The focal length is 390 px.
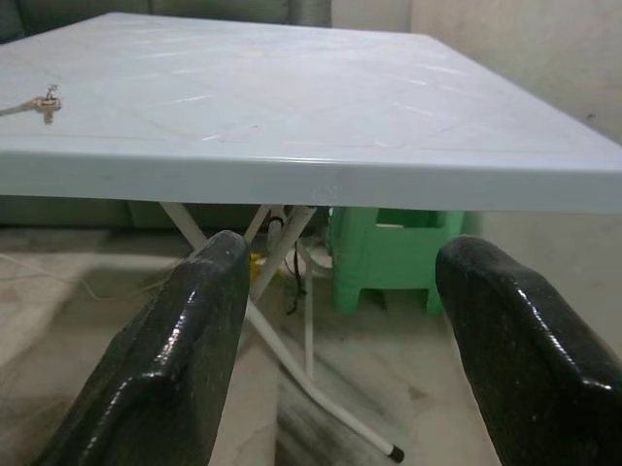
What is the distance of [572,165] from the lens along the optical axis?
0.310 meters

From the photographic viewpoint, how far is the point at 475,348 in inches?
3.17

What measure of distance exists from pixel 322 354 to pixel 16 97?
846 millimetres

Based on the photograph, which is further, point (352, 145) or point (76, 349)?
point (76, 349)

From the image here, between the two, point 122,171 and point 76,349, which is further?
point 76,349

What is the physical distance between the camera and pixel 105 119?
35.5 cm

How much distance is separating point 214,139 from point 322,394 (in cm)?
64.9

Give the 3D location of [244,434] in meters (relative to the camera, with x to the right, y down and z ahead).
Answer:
(-0.138, 0.454, 0.852)

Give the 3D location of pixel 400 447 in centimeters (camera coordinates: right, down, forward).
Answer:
(20.1, 47.4, 83.5)

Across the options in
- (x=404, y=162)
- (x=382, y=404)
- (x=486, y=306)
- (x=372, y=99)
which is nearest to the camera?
(x=486, y=306)

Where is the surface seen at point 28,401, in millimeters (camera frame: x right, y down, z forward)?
(-634, 396, 887)

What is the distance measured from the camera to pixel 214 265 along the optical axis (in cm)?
7.7

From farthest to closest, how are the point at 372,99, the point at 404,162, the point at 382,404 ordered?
1. the point at 382,404
2. the point at 372,99
3. the point at 404,162

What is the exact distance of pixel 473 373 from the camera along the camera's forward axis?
0.082 m

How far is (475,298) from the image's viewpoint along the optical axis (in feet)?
0.263

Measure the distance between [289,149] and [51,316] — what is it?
3.602ft

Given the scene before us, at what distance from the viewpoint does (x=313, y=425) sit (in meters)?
0.869

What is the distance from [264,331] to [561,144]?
21.34 inches

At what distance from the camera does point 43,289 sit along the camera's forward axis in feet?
3.879

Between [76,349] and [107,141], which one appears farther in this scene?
[76,349]

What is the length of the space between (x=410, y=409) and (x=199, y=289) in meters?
0.965

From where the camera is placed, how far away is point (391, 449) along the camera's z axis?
802 millimetres

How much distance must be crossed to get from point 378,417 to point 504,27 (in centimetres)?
96.2
